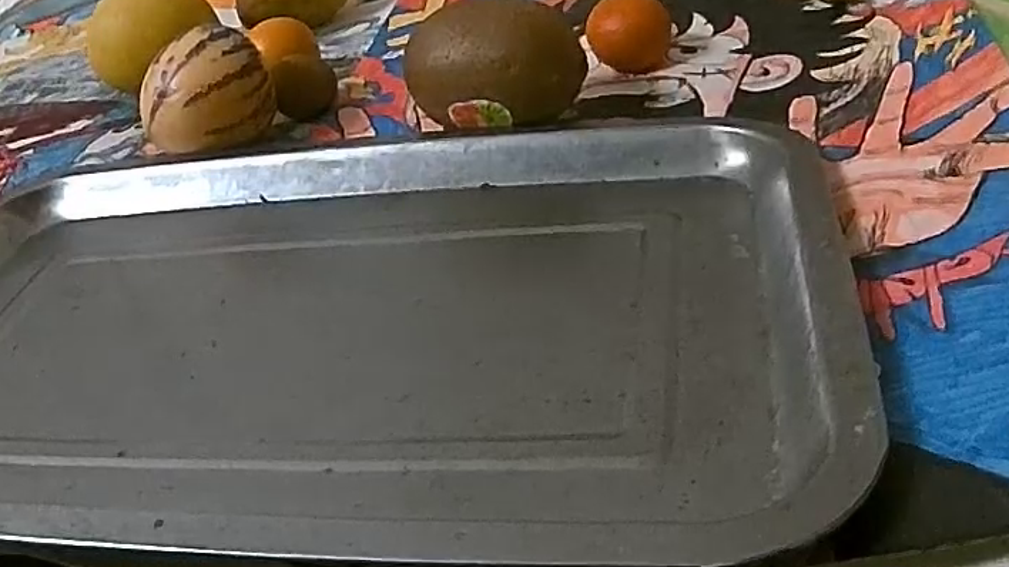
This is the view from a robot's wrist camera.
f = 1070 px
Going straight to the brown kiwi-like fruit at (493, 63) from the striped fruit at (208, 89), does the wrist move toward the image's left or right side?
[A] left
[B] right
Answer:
B
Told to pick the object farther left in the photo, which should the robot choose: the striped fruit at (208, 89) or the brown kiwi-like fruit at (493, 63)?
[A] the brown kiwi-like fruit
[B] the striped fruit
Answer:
B
